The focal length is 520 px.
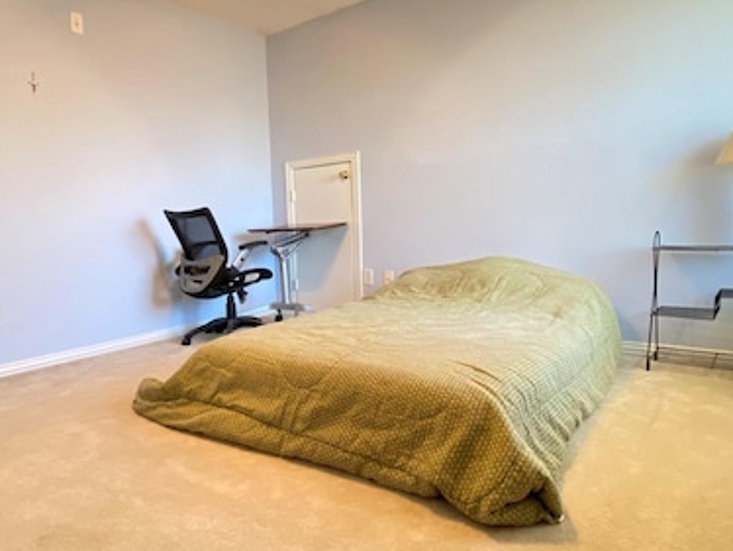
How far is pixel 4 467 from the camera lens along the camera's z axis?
1.79 metres

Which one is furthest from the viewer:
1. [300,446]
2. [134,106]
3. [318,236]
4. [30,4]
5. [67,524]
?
[318,236]

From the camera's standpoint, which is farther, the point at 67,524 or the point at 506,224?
the point at 506,224

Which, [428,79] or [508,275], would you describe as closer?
[508,275]

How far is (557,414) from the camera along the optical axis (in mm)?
1879

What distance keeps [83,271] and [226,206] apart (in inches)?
53.6

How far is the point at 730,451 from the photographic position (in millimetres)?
1970

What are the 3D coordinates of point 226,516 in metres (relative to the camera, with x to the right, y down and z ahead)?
(-0.42, 0.70, 1.52)

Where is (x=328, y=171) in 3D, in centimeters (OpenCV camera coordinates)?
(-35, -90, 445)

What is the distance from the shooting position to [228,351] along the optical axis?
6.97ft

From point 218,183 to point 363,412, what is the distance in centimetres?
307

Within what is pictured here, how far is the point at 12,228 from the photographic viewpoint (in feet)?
9.78

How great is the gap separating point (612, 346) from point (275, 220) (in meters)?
3.04

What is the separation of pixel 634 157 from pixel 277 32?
3.10 metres

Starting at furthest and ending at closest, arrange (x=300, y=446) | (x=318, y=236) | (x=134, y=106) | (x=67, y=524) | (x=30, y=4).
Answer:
1. (x=318, y=236)
2. (x=134, y=106)
3. (x=30, y=4)
4. (x=300, y=446)
5. (x=67, y=524)

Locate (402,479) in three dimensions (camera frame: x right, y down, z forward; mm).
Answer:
(100, 627, 1665)

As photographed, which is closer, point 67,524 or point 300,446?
point 67,524

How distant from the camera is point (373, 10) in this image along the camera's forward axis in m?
4.05

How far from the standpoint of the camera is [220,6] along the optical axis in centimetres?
398

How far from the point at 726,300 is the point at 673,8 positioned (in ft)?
5.37

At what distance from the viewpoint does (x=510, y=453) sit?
151cm

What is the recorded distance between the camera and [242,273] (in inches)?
155

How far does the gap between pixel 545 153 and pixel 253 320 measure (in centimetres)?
238
